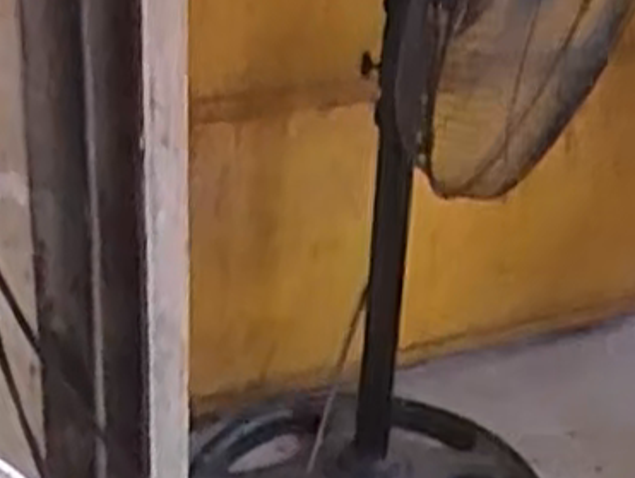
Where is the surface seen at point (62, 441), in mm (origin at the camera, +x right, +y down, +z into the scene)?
(-187, 148, 963)

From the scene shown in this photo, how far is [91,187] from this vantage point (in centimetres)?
93.2

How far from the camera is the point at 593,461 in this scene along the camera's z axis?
1.597m

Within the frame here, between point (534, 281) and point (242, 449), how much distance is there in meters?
0.448

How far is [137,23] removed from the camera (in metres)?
0.906

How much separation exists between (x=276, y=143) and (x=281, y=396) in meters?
0.326

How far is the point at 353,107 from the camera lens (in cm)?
144.5

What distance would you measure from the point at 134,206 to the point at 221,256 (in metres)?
0.831

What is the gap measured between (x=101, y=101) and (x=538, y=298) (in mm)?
964

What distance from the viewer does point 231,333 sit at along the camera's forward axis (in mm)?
1802

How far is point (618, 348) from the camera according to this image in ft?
5.855

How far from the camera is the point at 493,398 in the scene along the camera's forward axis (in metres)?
1.783

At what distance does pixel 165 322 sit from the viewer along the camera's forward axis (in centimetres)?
96.9

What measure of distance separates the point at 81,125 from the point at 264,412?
0.782m

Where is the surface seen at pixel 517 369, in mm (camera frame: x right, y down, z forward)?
(277, 179, 1787)

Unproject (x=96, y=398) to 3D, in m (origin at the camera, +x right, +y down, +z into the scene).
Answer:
(-0.161, 0.116, 0.956)

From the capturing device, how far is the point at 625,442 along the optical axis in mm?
1577
